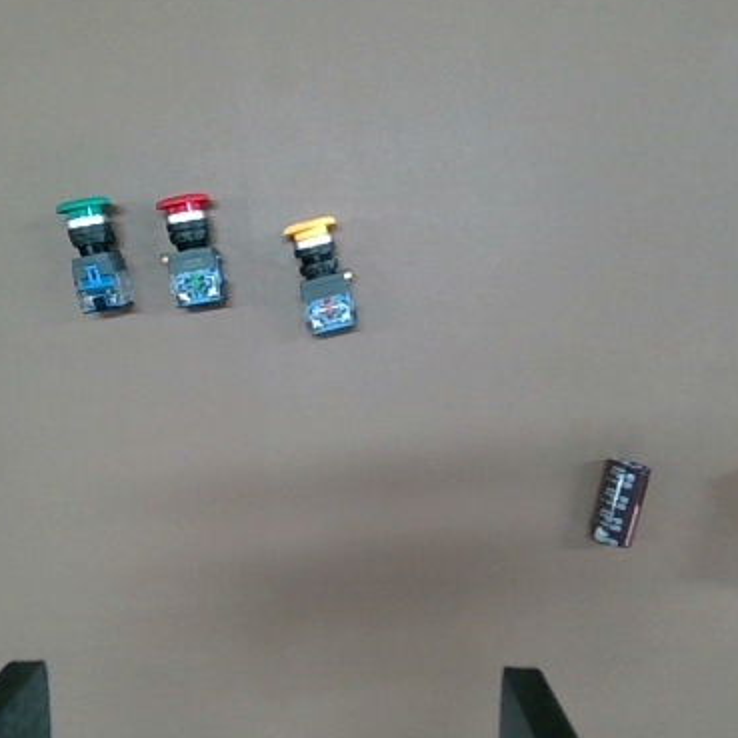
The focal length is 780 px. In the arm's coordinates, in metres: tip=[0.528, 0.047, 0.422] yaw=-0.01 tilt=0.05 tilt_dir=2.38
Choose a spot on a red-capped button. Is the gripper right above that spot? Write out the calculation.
Red-capped button: at (197, 201)
Spot straight below the gripper: (332, 436)
Error right in the image ~ -0.094 m
Error up in the image ~ 0.172 m
Image right, in the arm's axes = (cos(yaw), sin(yaw)) = (cos(-0.01), sin(-0.01)) = (1.000, -0.010)
Image up, in the arm's axes = (-sin(yaw), cos(yaw)) = (0.010, 1.000)
Move = error right * image right + error up * image up = -0.094 * (1.000, -0.010) + 0.172 * (0.010, 1.000) = (-0.092, 0.173) m
Target = tip + move = (0.528, 0.047) + (-0.092, 0.173) = (0.436, 0.220) m
Distance to move = sqrt((-0.092)**2 + 0.173**2) = 0.196 m
Lined up (within 0.02 m)? 0.196 >= 0.02, so no
